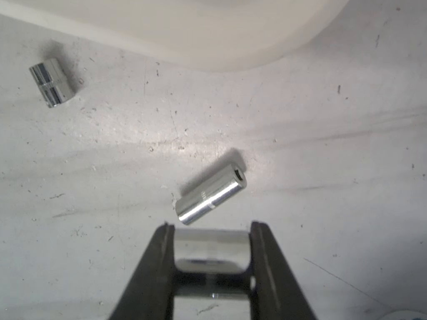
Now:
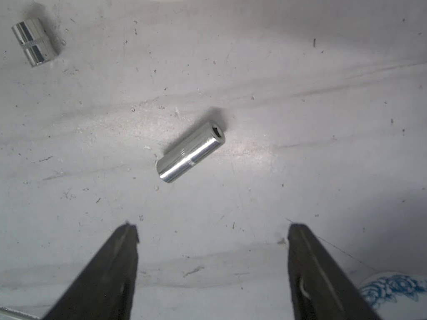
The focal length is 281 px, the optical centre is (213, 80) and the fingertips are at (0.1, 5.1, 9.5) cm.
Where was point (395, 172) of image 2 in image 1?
[414, 214]
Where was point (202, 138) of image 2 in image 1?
[224, 181]
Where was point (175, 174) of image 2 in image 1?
[194, 216]
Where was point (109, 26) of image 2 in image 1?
[130, 67]
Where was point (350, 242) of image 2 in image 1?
[366, 281]
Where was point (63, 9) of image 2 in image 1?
[83, 48]
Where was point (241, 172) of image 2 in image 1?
[261, 213]
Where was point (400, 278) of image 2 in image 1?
out of view
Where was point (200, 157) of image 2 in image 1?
[221, 200]
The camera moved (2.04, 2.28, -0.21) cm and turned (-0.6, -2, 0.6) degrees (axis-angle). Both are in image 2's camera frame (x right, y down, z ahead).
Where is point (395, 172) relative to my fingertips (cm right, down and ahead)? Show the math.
Match in image 1: (414, 214)
Lens distortion: small
With the camera's turn undone = (414, 214) rotated by (0.6, 2, -0.6) degrees = (430, 212)
Parallax in y = 212 − 172 = 40 px
Pixels from centre = 212 − 80 = 132 px
Depth = (focal length × move down − pixels from centre × move ahead) / parallax = (281 × 2.28 − 132 × (-0.21)) / 40 = (640.68 − (-27.72)) / 40 = 668.4 / 40 = 16.7 cm
Right of the camera ≈ 10.9 cm
Down from the camera ≈ 5.1 cm
Offset = (right, down, depth) − fingertips = (10.9, 5.1, 16.7) − (0.1, 5.1, 9.5) = (10.8, 0.0, 7.2) cm
Between the fingers? no
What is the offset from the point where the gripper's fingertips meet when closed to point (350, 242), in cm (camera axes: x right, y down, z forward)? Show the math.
Match in image 1: (366, 281)
Lens distortion: small
With the camera's turn undone = (366, 281) rotated by (0.6, 2, -0.6) degrees = (380, 279)
Parallax in y = 279 − 242 = 37 px
Pixels from centre = 279 − 80 = 199 px
Depth = (focal length × move down − pixels from centre × move ahead) / parallax = (281 × 2.28 − 199 × (-0.21)) / 37 = (640.68 − (-41.79)) / 37 = 682.47 / 37 = 18.4 cm
Right of the camera ≈ 9.0 cm
Down from the camera ≈ 9.9 cm
Offset = (right, down, depth) − fingertips = (9.0, 9.9, 18.4) − (0.1, 5.1, 9.5) = (8.9, 4.8, 8.9) cm
Between the fingers? no
